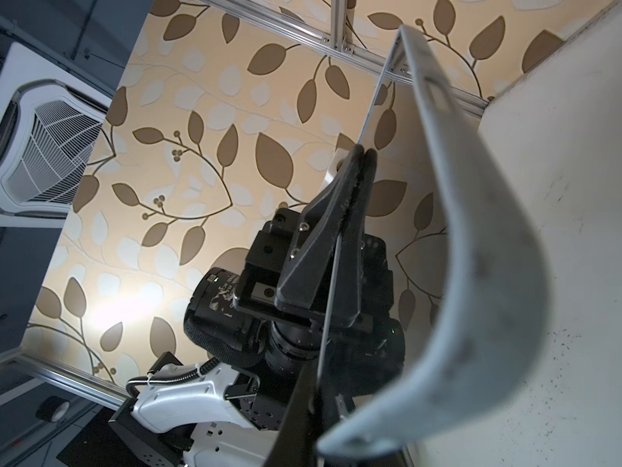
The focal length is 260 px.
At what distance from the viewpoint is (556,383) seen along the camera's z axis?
240 mm

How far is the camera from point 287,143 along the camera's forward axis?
72.8 centimetres

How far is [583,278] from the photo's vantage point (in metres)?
0.246

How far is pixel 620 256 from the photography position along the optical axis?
219 mm

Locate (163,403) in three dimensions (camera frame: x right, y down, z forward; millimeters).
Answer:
(-185, 201, 354)

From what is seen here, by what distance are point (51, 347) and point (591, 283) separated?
44.66 inches

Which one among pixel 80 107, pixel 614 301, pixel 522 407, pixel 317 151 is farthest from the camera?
pixel 80 107

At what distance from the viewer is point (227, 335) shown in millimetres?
244

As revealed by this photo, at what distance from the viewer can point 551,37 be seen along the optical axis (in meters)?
0.432

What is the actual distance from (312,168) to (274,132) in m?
0.141

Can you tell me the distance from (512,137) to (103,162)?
0.990m

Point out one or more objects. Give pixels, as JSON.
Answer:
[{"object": "pale case", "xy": [486, 283]}]

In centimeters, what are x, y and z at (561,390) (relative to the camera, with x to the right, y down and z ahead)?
(23.9, 14.1, 23.4)

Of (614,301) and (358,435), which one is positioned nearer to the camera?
(358,435)

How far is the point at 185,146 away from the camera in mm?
748

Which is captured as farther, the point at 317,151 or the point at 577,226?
the point at 317,151

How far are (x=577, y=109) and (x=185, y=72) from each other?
34.16 inches

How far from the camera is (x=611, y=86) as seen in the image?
0.938 ft
